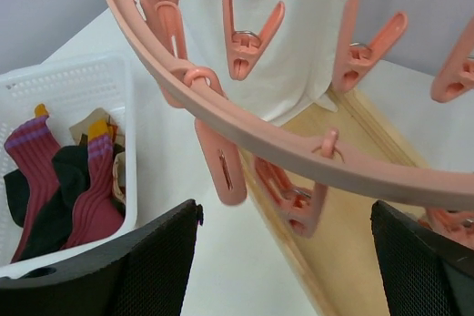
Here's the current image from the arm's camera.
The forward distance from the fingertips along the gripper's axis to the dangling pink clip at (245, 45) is 4.4 in.
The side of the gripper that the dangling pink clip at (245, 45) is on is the left.
